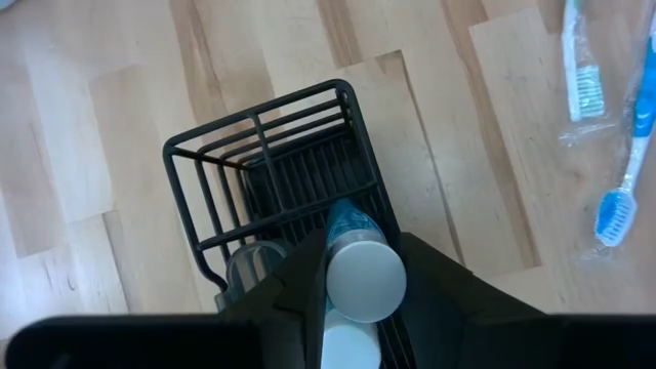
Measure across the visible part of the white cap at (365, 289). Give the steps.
Real size ~ 2.1 cm
Edges: (365, 241), (365, 322)
Size in the image = 322 - 241 = 81 px
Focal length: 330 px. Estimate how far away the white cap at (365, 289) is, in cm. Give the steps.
Distance from the camera = focal length * real size / size in the image = 330 * 2.1 / 81 = 8.6 cm
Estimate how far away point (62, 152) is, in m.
0.262
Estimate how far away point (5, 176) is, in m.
0.267
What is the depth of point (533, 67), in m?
0.214
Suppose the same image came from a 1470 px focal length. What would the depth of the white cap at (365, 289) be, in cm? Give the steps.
Distance from the camera = focal length * real size / size in the image = 1470 * 2.1 / 81 = 38.1 cm
